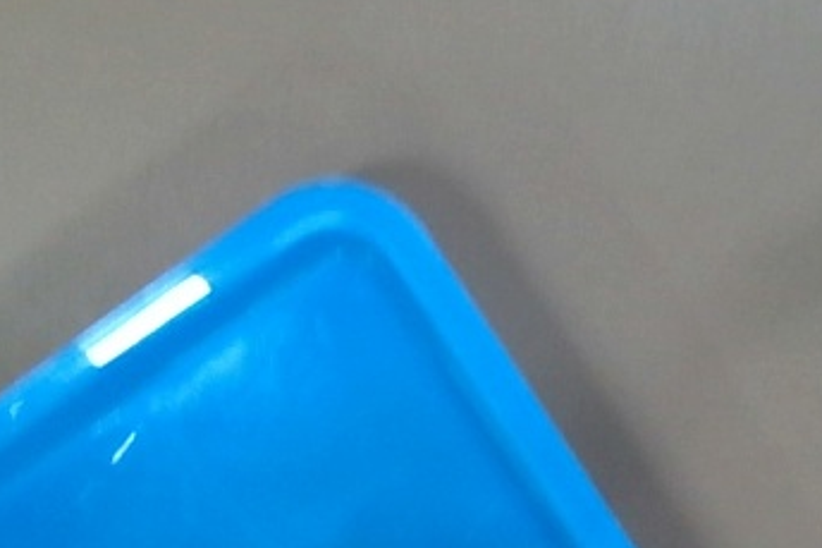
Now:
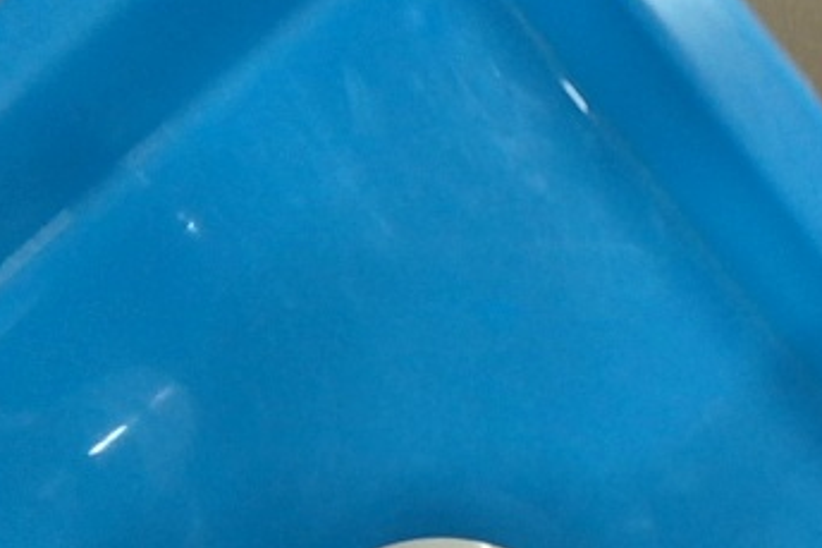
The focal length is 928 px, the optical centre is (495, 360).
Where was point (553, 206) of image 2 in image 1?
[409, 400]
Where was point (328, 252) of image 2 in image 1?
[291, 408]
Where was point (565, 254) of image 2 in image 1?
[414, 424]
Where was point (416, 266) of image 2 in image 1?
[337, 421]
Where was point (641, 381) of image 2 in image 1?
[449, 493]
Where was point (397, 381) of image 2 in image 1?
[323, 478]
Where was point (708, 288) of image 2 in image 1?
[487, 450]
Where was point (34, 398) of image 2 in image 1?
[135, 463]
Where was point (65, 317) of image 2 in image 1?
[154, 424]
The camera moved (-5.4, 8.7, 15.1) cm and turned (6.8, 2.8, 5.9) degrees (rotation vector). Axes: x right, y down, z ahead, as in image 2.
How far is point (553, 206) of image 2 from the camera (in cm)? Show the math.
Same point in image 1: (409, 400)
Lens distortion: small
Without the rotation = (409, 400) rotated by (-6.8, -2.8, -5.9) degrees = (372, 523)
Shift in y = 523 - 206 = 317 px
Pixels from centre = 523 - 360 = 163 px
Depth = (focal length * move down - pixels from centre * move ahead) / shift = (928 * 8.7 - 163 * 15.1) / 317 = (8073.6 - 2461.3) / 317 = 5612.3 / 317 = 17.7 cm
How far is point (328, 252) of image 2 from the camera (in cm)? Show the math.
Same point in image 1: (291, 408)
Lens distortion: small
Without the rotation = (291, 408) rotated by (-6.8, -2.8, -5.9) degrees = (252, 545)
Shift in y = 545 - 252 = 293 px
Pixels from centre = 545 - 360 = 185 px
Depth = (focal length * move down - pixels from centre * move ahead) / shift = (928 * 8.7 - 185 * 15.1) / 293 = (8073.6 - 2793.5) / 293 = 5280.1 / 293 = 18.0 cm
